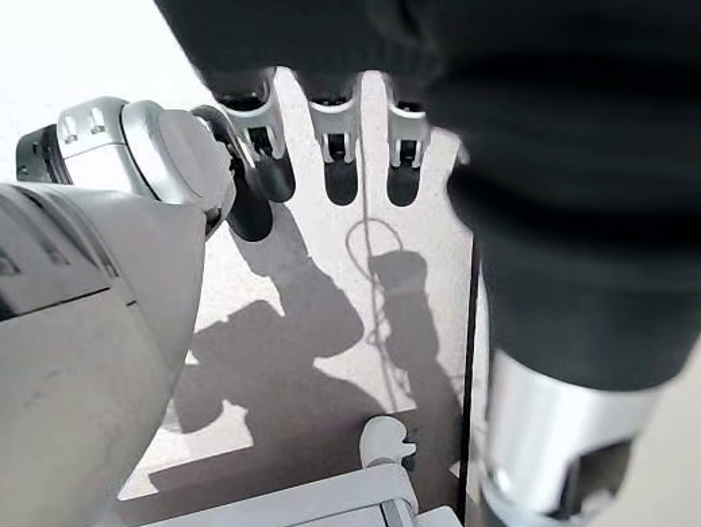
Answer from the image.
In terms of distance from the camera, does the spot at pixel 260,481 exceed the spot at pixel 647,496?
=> Yep.
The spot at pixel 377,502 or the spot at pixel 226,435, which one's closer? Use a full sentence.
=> Between the spot at pixel 226,435 and the spot at pixel 377,502, the one more in the foreground is the spot at pixel 377,502.
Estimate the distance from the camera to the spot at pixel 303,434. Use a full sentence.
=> The depth of the spot at pixel 303,434 is 77.3 cm.
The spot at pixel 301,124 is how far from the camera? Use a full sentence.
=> The spot at pixel 301,124 appears at a camera distance of 67.9 cm.
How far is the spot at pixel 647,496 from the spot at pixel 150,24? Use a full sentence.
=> Between the spot at pixel 647,496 and the spot at pixel 150,24, the distance is 82.4 cm.
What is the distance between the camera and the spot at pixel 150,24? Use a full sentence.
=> The spot at pixel 150,24 is at a depth of 60.1 cm.
